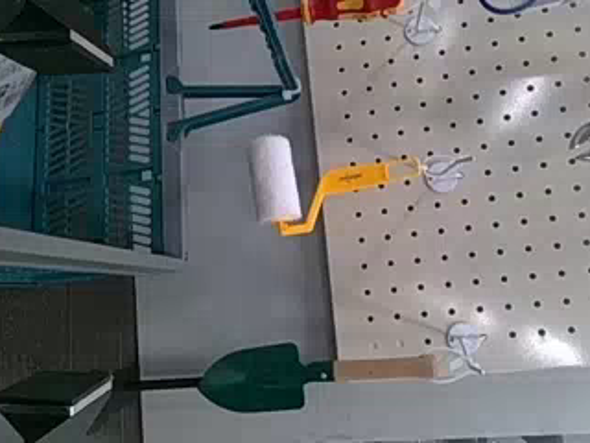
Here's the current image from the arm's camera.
Guess how far the crate at 93,139 is from the lens.
Answer:
0.381 metres
Verify: the point at 542,408 has smaller depth from the camera than the point at 165,266.
Answer:
no
camera to the point at 238,198 distance pls
Answer:
0.512 metres
Give me the range from the camera to the point at 11,115.
Answer:
0.384 metres
Range to the point at 338,216?
Answer:
0.451 metres
depth from camera for the point at 539,355
Answer:
0.397 metres
